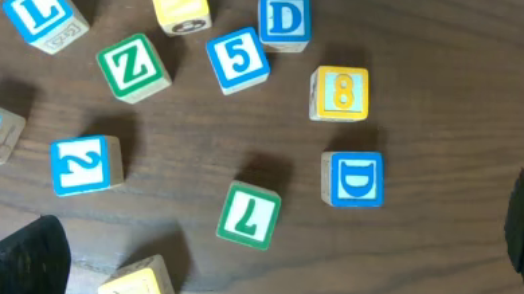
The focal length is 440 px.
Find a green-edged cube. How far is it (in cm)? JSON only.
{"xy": [253, 204], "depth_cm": 24.5}
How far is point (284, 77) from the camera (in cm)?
28.9
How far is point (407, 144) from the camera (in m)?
0.290
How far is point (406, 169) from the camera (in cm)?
28.8
